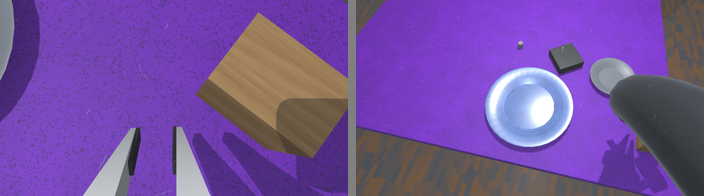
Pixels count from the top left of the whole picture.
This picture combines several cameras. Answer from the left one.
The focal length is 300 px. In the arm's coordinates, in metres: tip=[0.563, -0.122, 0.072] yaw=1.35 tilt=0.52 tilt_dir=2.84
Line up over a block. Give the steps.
Block: at (277, 90)
Spot straight below the gripper: (160, 131)
Gap right in the picture ≈ 0.052 m
Gap up in the picture ≈ 0.016 m
Picture right, in the arm's axes = (cos(yaw), sin(yaw)) = (cos(1.35), sin(1.35)) = (0.219, 0.976)
Picture up, in the arm's axes = (-sin(yaw), cos(yaw)) = (-0.976, 0.219)
Move = gap right × picture right + gap up × picture up = 0.052 × (0.219, 0.976) + 0.016 × (-0.976, 0.219) = (-0.004, 0.054) m
Goal = tip + move = (0.563, -0.122) + (-0.004, 0.054) = (0.559, -0.068) m
Distance to move = √((-0.004)² + 0.054²) = 0.054 m
Lined up to begin with (within 0.02 m)? 0.054 ≥ 0.02, so no
